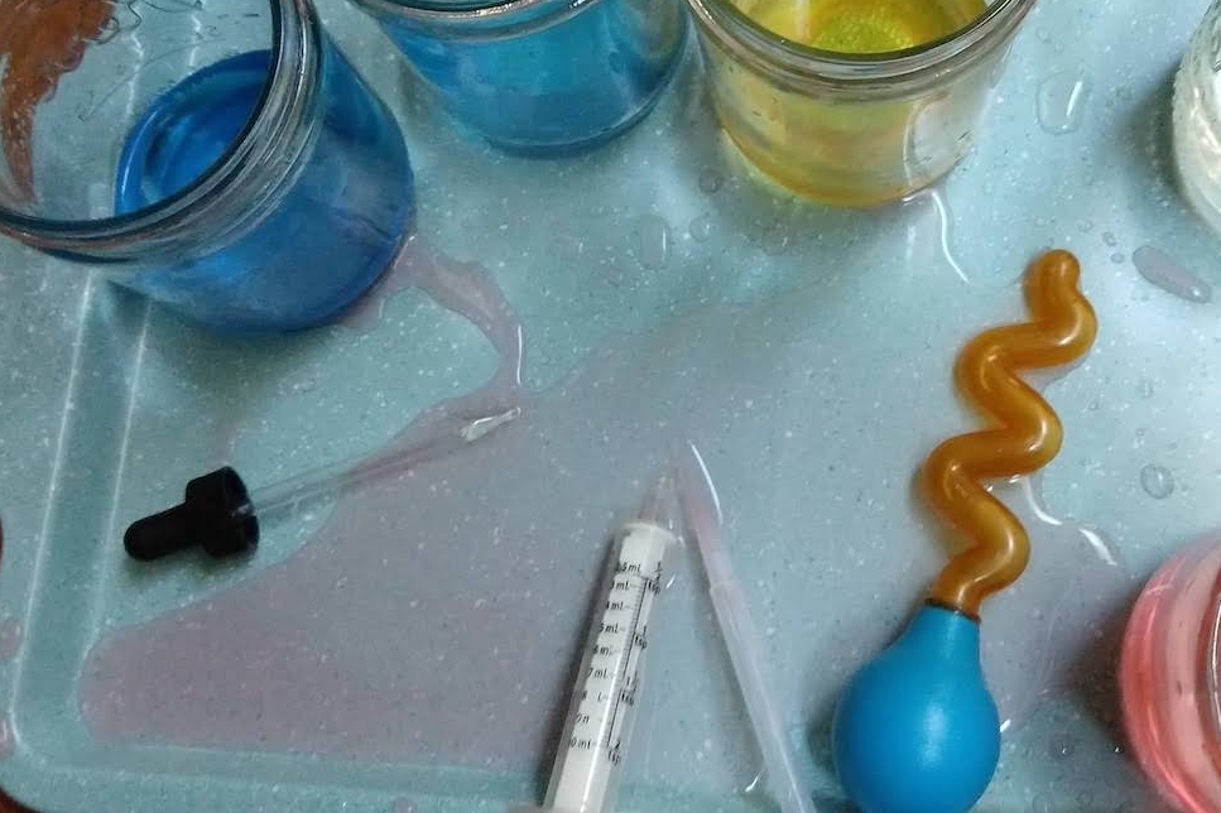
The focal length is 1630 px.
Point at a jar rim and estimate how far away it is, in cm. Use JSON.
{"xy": [243, 145], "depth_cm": 33.7}
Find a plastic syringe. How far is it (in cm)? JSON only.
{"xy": [601, 705], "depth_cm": 36.0}
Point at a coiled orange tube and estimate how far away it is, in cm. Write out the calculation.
Location: (1009, 433)
Edge pixels: (953, 605), (1058, 250)
Span in the image = sqrt((1058 - 953)^2 + (605 - 250)^2) = 370 px
Real span ≈ 8.5 cm
Depth = focal length * real span / span in the image = 1630 * 8.5 / 370 = 37.4 cm
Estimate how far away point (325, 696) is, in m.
0.374
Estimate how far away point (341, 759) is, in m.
0.372
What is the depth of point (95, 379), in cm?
38.8
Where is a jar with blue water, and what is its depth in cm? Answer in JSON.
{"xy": [155, 102], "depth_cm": 40.4}
